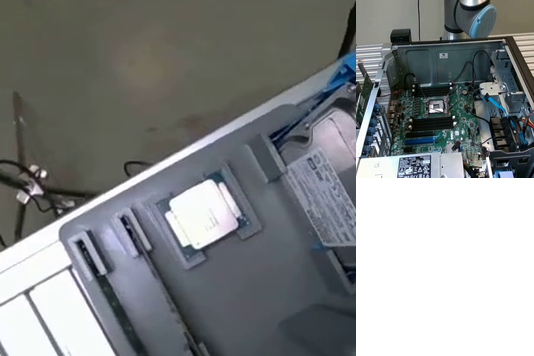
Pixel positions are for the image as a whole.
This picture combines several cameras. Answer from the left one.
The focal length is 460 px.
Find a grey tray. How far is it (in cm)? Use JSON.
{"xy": [280, 285], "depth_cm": 34.5}
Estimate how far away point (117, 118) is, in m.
1.24
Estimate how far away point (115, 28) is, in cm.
125.0
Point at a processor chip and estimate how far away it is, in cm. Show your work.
Location: (205, 215)
Edge pixels: (172, 232), (233, 197)
Span in the image = √((233 - 172)² + (232 - 197)²) = 70 px
Actual span ≈ 5.1 cm
Distance = focal length × actual span / span in the image = 460 × 5.1 / 70 = 33.5 cm
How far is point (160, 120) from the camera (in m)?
1.23
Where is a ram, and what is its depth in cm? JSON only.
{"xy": [126, 325], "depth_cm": 33.2}
